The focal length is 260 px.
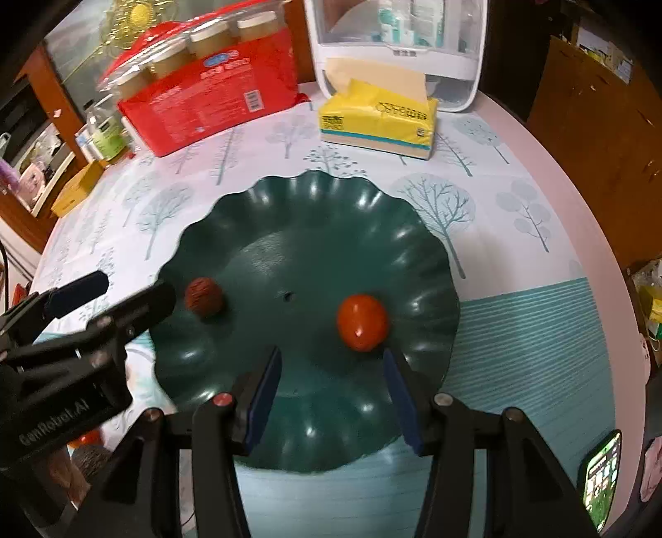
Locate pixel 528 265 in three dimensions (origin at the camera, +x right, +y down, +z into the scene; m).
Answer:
(0.186, -0.018, 0.186)

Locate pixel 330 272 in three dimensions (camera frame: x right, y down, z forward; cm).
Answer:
(-0.1, -1.0, 19.4)

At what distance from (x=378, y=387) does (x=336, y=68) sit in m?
0.341

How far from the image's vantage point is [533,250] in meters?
0.191

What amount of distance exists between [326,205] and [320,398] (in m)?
0.156

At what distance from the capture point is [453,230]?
209 mm

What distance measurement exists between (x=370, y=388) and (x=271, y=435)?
0.235 ft

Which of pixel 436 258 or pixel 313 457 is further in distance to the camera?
pixel 436 258

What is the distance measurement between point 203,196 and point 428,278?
0.263m

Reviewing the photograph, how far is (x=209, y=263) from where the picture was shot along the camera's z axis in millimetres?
208

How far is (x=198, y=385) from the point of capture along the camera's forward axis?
158 millimetres

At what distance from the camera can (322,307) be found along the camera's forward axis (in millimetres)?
182

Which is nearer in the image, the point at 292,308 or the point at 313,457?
the point at 313,457

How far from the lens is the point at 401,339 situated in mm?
158

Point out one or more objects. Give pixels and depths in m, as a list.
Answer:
- tree-printed tablecloth (517, 215): 0.211 m
- scalloped dark green plate (314, 207): 0.216 m
- yellow tissue pack (378, 120): 0.229 m

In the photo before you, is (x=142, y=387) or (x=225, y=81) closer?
(x=142, y=387)

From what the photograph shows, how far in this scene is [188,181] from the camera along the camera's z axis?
0.936ft

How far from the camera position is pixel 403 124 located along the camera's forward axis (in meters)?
0.222
